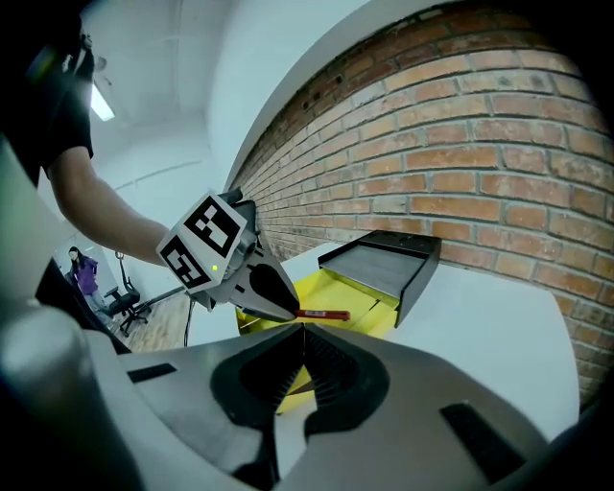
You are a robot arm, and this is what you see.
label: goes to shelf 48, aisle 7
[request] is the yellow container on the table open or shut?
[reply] it's open
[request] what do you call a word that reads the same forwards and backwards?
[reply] it's called a palindrome.
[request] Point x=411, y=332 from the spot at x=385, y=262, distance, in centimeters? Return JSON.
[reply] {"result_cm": 14.5}
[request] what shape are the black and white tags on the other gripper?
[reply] square
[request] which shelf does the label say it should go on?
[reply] shelf 48
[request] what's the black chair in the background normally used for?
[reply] it's for sitting on, usually at a desk.
